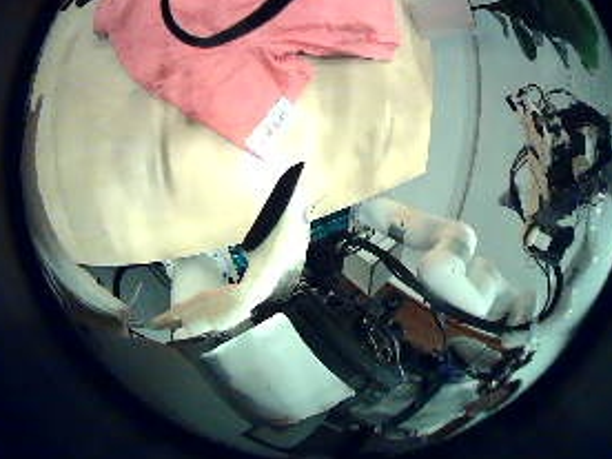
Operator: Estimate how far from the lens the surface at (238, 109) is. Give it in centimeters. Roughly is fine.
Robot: around 17 cm
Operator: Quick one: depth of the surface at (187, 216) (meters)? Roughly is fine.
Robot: around 0.23 m
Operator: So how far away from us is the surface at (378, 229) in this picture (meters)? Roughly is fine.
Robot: around 0.44 m
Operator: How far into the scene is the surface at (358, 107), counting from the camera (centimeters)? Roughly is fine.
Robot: around 26 cm
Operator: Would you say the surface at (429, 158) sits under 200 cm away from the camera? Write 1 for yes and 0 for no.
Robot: 1
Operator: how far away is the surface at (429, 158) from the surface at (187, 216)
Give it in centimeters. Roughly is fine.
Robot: around 123 cm
